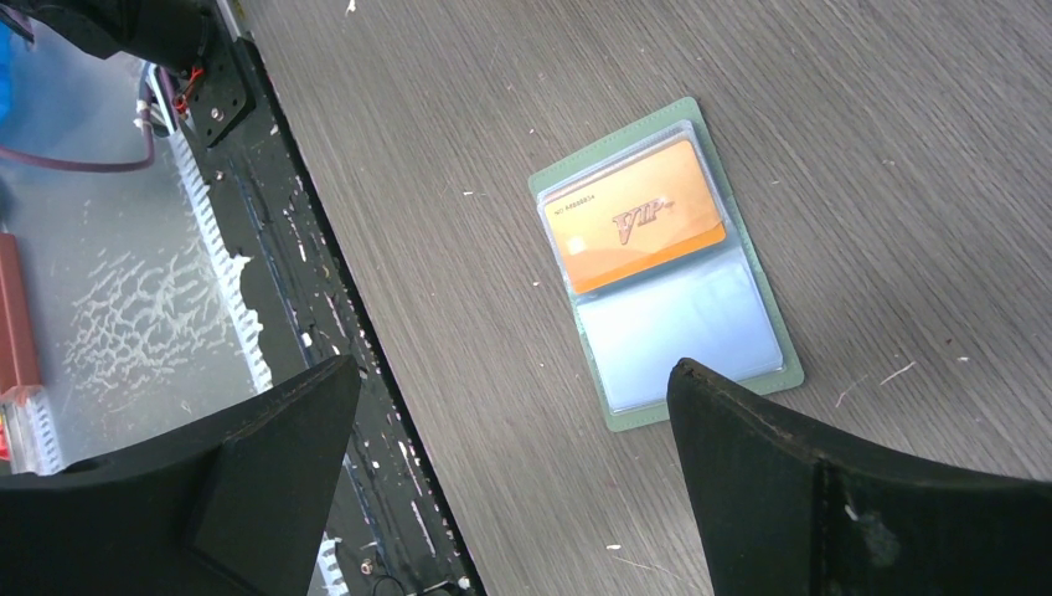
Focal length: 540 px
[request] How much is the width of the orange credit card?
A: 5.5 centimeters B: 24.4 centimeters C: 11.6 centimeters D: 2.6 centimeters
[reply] A
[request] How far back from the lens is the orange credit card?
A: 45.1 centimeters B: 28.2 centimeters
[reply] B
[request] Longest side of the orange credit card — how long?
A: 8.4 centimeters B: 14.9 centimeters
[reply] A
